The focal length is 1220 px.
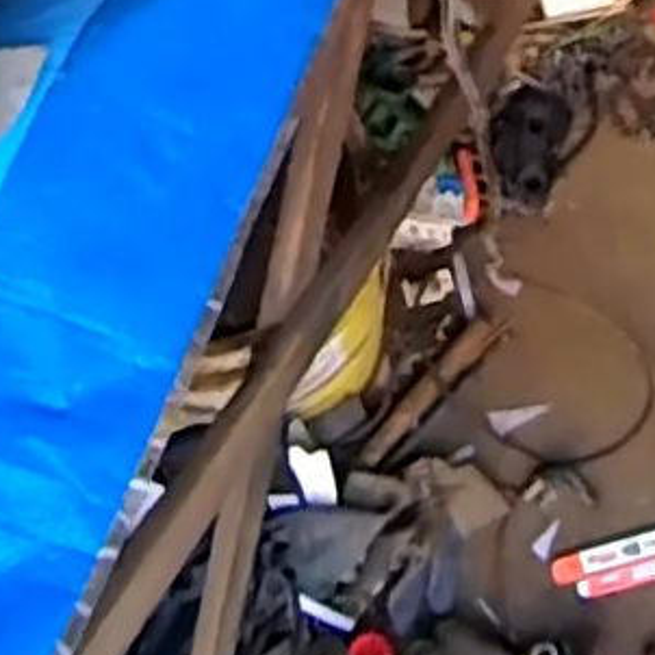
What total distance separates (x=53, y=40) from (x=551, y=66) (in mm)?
954

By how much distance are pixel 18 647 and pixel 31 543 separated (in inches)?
1.16

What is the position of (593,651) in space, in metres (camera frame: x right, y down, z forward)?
(0.233, 0.286, 1.050)

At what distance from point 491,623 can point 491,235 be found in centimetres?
40.1

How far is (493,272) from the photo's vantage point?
4.054 ft

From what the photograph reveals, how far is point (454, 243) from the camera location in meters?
1.243

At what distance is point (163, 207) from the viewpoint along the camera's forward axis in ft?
1.289

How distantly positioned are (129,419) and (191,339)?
1.30 inches

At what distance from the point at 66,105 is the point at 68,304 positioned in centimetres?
6.3

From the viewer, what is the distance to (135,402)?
1.245 feet

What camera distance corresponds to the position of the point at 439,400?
1.199 meters

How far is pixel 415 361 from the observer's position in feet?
3.938

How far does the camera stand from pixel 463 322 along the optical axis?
119.2 cm

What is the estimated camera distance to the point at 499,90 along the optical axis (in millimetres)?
1284

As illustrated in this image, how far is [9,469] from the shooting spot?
369 millimetres

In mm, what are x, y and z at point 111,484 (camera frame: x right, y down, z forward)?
(-64, 47, 372)

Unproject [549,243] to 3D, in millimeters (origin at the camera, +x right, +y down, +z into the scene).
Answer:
(230, -86, 1251)

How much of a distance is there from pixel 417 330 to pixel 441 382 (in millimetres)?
57
